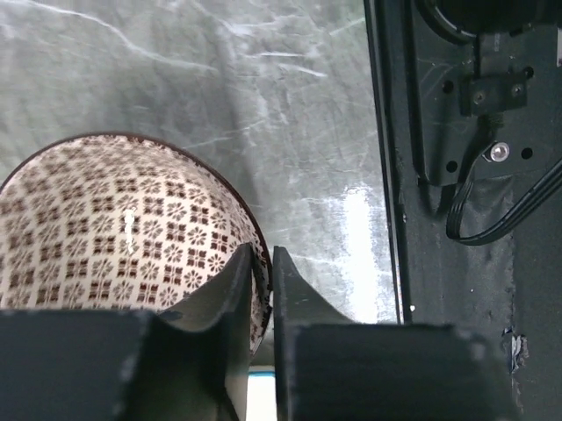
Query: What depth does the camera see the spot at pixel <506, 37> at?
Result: 16.2 centimeters
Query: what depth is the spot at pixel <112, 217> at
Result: 17.1 centimeters
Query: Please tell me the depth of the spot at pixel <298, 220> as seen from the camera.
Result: 19.4 centimeters
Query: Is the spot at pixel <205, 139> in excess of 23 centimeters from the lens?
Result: no
